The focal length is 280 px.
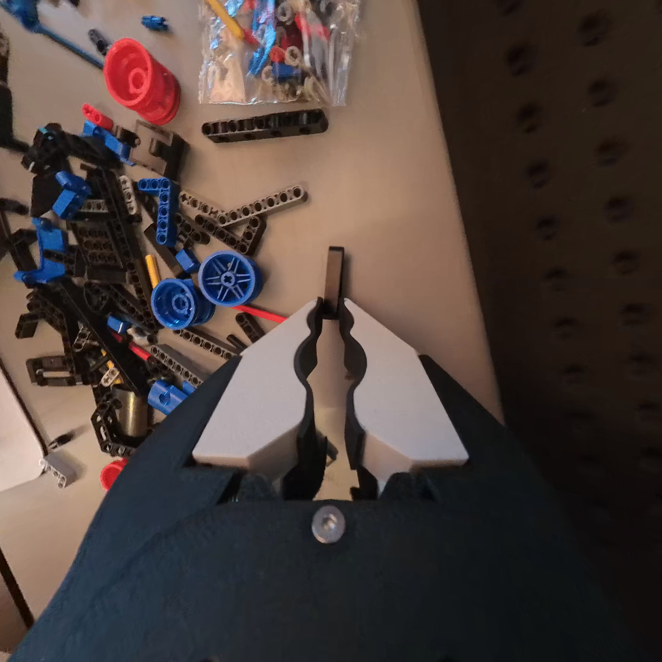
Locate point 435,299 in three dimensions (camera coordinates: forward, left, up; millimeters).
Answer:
(150, -57, 17)

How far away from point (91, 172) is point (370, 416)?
9.03 inches

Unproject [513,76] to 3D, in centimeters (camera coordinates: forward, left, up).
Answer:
(11.0, -7.2, 10.1)

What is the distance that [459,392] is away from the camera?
8.0 cm

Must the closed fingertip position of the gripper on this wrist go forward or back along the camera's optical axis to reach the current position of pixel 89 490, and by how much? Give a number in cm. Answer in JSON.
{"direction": "forward", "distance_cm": 9.4}

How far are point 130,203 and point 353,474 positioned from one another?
228mm

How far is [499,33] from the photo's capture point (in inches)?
4.27

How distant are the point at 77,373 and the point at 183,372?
0.297ft

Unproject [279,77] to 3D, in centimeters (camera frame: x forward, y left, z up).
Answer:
(14.0, 2.6, 12.8)

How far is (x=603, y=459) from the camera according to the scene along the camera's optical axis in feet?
0.417

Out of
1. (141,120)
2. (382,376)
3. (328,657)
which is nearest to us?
(328,657)

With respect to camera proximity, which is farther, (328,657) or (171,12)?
(171,12)

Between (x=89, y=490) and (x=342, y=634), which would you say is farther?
(x=89, y=490)

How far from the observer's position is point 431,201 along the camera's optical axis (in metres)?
0.142

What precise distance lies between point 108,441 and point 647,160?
32.7 centimetres

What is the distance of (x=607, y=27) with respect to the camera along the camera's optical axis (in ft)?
0.329

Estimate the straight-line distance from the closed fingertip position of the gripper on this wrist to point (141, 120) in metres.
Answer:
0.166

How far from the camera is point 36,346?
229mm

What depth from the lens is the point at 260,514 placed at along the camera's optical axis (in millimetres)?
50

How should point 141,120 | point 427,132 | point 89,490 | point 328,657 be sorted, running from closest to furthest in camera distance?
1. point 328,657
2. point 427,132
3. point 141,120
4. point 89,490

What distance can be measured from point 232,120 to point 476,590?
0.668 ft

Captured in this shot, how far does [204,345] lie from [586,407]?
0.207 m

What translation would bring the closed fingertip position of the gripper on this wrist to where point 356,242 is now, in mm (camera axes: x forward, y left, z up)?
(3, -14, 34)

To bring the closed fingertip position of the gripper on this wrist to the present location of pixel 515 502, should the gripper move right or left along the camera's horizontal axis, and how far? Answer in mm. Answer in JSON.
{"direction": "right", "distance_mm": 37}

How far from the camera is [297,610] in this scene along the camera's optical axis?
0.131 ft

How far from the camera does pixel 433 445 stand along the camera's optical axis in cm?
6.6

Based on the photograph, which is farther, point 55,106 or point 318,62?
point 55,106
